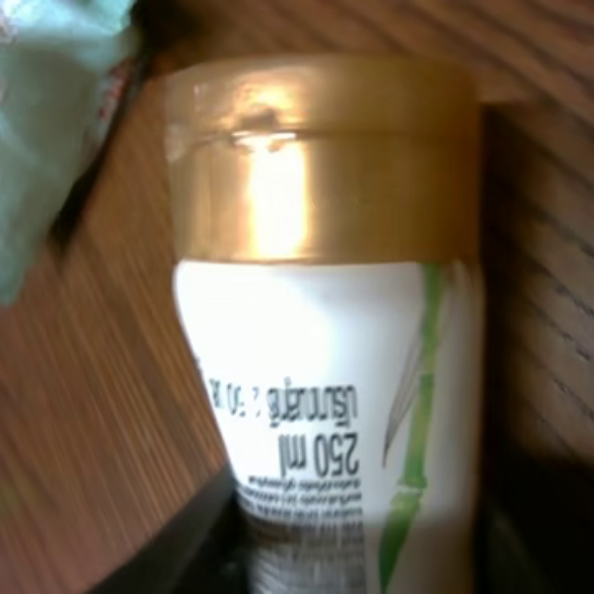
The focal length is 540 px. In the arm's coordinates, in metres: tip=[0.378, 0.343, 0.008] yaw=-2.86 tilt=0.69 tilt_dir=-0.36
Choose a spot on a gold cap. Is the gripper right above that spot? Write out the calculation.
Gold cap: at (320, 142)
Going straight down, the gripper lands at: (357, 491)
Error right in the picture ≈ 0.011 m (measured parallel to the ground, though from here the point appears left of the landing spot)
Error up in the picture ≈ 0.054 m
Picture right, in the arm's axes = (cos(yaw), sin(yaw)) = (cos(-2.86), sin(-2.86)) = (-0.961, -0.278)
Picture up, in the arm's axes = (-sin(yaw), cos(yaw)) = (0.278, -0.961)
Move = error right × picture right + error up × picture up = 0.011 × (-0.961, -0.278) + 0.054 × (0.278, -0.961) = (0.004, -0.055) m
Goal = tip + move = (0.378, 0.343) + (0.004, -0.055) = (0.382, 0.288) m
Distance to move = √(0.004² + (-0.055)²) = 0.055 m
Lined up (within 0.02 m)? 0.055 ≥ 0.02, so no
